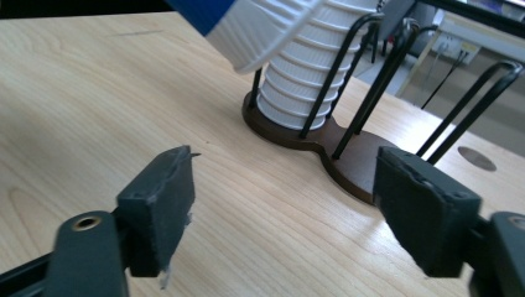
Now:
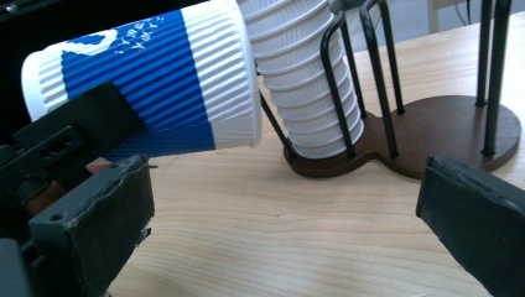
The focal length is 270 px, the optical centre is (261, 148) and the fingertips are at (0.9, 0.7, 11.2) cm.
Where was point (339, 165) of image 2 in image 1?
[288, 137]
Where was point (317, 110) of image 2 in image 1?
[306, 78]
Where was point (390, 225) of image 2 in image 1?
[301, 204]
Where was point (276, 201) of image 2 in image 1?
[213, 130]
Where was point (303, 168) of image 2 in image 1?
[255, 120]
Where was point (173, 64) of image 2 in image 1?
out of view
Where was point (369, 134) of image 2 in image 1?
[324, 131]
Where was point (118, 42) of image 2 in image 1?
out of view
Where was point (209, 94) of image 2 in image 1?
out of view
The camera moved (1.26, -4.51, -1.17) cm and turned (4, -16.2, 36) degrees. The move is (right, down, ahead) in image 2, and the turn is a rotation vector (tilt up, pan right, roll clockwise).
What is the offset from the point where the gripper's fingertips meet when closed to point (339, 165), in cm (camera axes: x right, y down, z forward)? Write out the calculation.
In image 1: (288, 137)
Lens distortion: small
With the camera's turn undone = (288, 137) rotated by (-4, 16.2, -36) degrees = (357, 116)
Parallax in y = 116 - 165 = -49 px
Pixels from centre = 116 - 148 = -32 px
Depth = (focal length × move down - pixels from centre × move ahead) / parallax = (270 × (-4.51) - (-32) × (-1.17)) / (-49) = (-1217.7 - 37.44) / (-49) = -1255.14 / (-49) = 25.6 cm
Right of the camera = (x - centre x) × depth / focal length = (339 - 261) × 25.6 / 270 = 7.4 cm
Down from the camera = (y - centre y) × depth / focal length = (165 - 148) × 25.6 / 270 = 1.6 cm
From the fingertips = (right, down, depth) - fingertips = (7.4, 1.6, 25.6) - (0.9, 0.7, 11.2) = (6.5, 0.9, 14.4) cm
Is that point where the fingertips would close? no
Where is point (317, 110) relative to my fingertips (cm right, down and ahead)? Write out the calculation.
In image 1: (306, 78)
Lens distortion: small
With the camera's turn undone = (306, 78) rotated by (-4, 16.2, -36) degrees = (335, 55)
Parallax in y = 55 - 110 = -55 px
Pixels from centre = 55 - 148 = -93 px
Depth = (focal length × move down - pixels from centre × move ahead) / parallax = (270 × (-4.51) - (-93) × (-1.17)) / (-55) = (-1217.7 - 108.81) / (-55) = -1326.51 / (-55) = 24.1 cm
Right of the camera = (x - centre x) × depth / focal length = (317 - 261) × 24.1 / 270 = 5.0 cm
Down from the camera = (y - centre y) × depth / focal length = (110 - 148) × 24.1 / 270 = -3.4 cm
From the fingertips = (right, down, depth) - fingertips = (5.0, -3.4, 24.1) - (0.9, 0.7, 11.2) = (4.1, -4.1, 12.9) cm
Is that point where the fingertips would close? no
